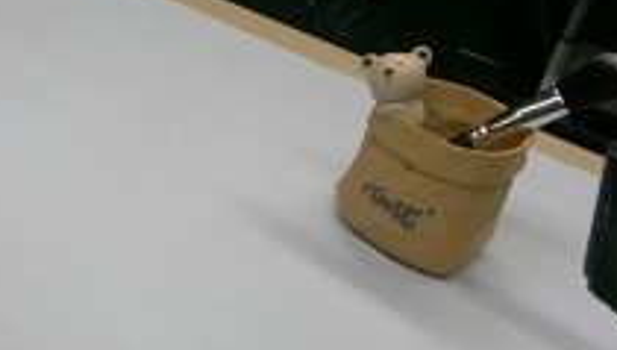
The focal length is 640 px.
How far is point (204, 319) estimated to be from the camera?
28.3 cm

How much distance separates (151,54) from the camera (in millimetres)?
507

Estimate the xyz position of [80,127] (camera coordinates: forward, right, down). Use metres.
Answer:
(0.391, -0.145, -0.030)

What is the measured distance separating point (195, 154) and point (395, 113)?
0.137m

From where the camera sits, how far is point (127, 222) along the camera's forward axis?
0.325m

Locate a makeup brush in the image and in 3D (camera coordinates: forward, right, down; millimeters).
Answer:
[556,98], at (313, 114, -36)

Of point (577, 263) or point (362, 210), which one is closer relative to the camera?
point (362, 210)

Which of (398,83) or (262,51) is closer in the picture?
(398,83)

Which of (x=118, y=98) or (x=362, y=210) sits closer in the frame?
(x=362, y=210)

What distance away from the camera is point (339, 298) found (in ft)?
1.030

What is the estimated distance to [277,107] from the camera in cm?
47.0

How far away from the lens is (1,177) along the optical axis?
1.091 ft

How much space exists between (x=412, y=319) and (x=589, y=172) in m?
0.233

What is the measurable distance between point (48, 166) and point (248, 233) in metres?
0.122

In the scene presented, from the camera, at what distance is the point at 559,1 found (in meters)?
1.950

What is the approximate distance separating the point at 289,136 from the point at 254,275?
0.475 feet

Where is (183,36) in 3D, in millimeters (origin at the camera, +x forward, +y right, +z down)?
(551, -111, -123)

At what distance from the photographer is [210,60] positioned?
0.518 metres
